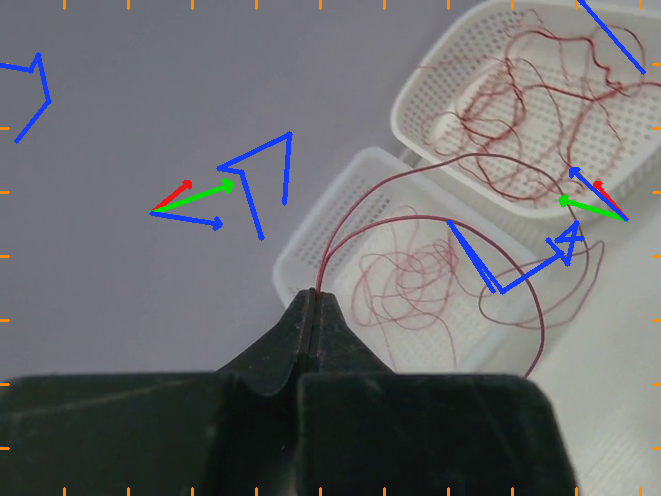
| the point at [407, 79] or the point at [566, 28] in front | The point at [566, 28] |
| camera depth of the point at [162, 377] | 1.4in |
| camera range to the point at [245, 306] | 27.3in |
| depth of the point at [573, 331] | 16.8in |
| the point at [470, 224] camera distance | 17.5in |
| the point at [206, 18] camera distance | 18.1in |
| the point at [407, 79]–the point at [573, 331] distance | 17.2in |
